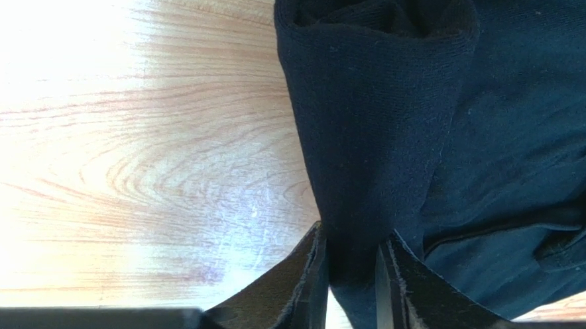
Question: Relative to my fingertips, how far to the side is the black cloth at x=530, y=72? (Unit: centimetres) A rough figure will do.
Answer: My estimate is 7 cm right.

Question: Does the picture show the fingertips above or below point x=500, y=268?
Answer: In the picture, the fingertips are above point x=500, y=268.

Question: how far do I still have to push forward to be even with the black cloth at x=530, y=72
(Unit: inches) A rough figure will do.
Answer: Close to 2 in.

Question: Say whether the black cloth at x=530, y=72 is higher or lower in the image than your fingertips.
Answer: The black cloth at x=530, y=72 is higher in the image.

